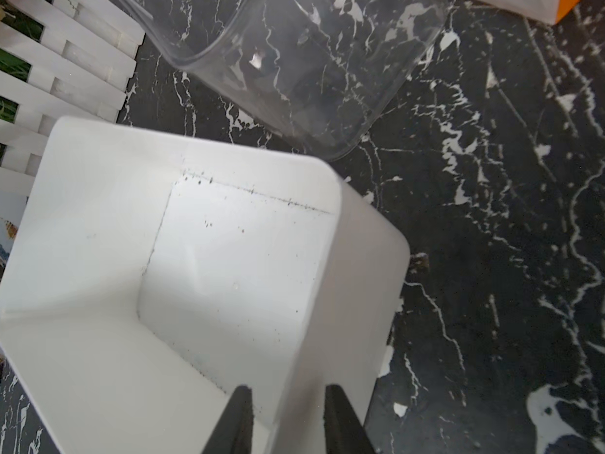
- the spot at pixel 470,240 distance from the spot at pixel 345,151 (cm): 8.3
- camera-to-spot at pixel 425,262 distance (cm): 16.5
- viewer distance to the spot at pixel 445,234 (cm): 16.3
- shallower of the spot at pixel 470,240 and the spot at pixel 117,119: spot at pixel 470,240
- more distant: the spot at pixel 83,48 or the spot at pixel 345,151: spot at pixel 83,48
- viewer distance to the spot at pixel 495,137 (cm): 15.9
- the spot at pixel 117,119 / the spot at pixel 495,137 distance (cm): 37.2
- Distance (the spot at pixel 425,262, the spot at pixel 83,48) (cm): 37.3
